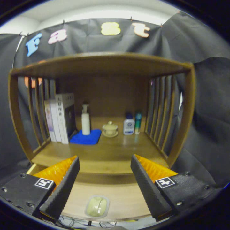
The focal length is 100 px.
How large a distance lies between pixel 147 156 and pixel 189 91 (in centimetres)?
30.9

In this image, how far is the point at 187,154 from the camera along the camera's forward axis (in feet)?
1.98

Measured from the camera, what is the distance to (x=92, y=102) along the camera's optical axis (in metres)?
0.55

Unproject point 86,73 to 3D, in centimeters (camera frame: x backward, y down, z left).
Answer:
(-41.9, -21.8, 12.4)

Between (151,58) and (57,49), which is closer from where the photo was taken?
(151,58)

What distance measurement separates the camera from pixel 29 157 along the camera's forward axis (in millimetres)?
258

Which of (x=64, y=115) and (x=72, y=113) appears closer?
(x=64, y=115)

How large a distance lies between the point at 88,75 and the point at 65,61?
264mm

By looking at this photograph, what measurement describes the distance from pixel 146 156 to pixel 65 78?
0.60 meters

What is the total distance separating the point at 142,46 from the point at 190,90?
0.85 meters

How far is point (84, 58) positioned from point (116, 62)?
0.330 ft

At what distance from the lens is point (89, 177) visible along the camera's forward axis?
0.36 m

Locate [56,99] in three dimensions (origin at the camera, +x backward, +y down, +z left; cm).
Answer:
(-38.5, -7.8, 24.7)

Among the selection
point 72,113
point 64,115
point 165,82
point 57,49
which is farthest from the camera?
point 57,49

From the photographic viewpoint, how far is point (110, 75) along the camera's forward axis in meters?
0.51

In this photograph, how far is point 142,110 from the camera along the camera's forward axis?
575 mm

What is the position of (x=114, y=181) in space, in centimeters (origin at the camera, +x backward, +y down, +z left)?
(-34.8, 31.9, -0.7)

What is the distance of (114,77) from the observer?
0.52 m

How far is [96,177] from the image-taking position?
36.4 centimetres

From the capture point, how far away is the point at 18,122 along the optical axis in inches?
9.00

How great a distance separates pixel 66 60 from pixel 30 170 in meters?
0.45

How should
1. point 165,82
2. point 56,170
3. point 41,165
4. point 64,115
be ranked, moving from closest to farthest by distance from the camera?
point 56,170 → point 41,165 → point 165,82 → point 64,115

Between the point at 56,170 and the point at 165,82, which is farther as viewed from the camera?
the point at 165,82
